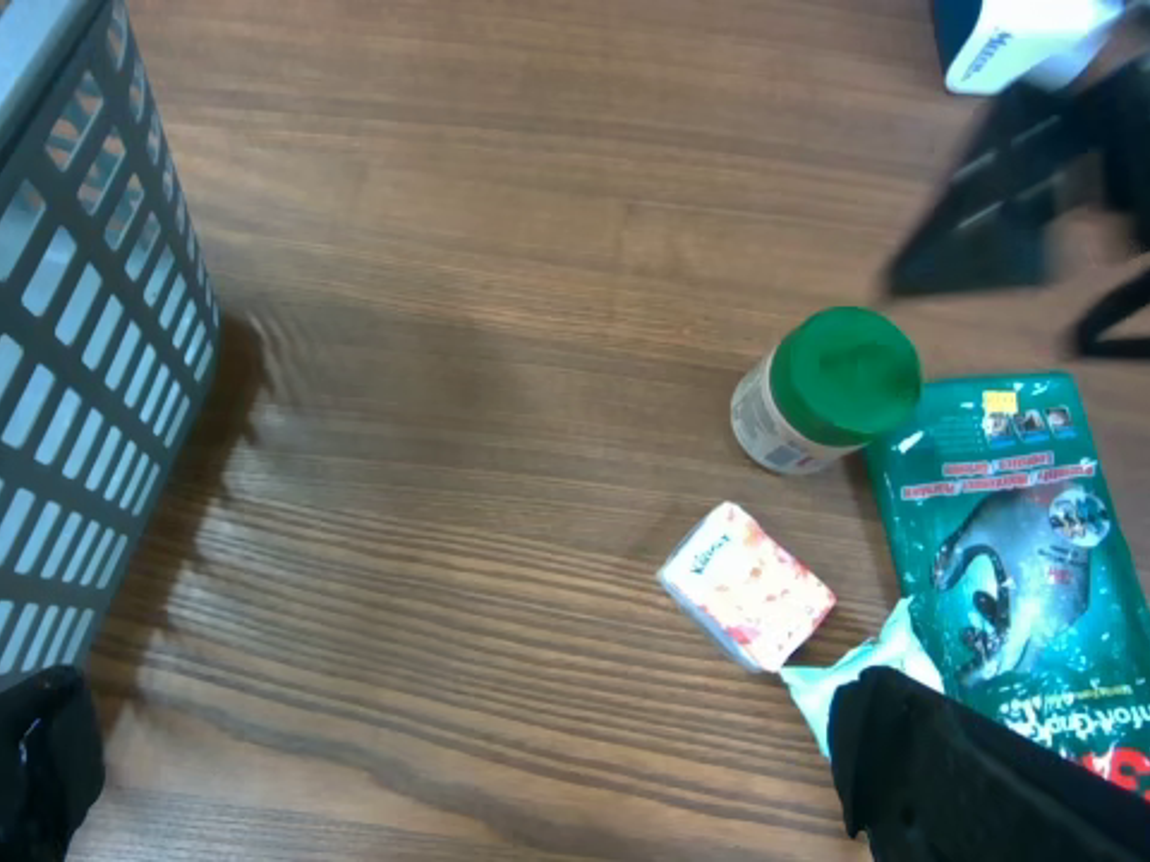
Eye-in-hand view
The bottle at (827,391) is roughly 65 millimeters across.
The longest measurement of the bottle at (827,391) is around 98 millimeters.
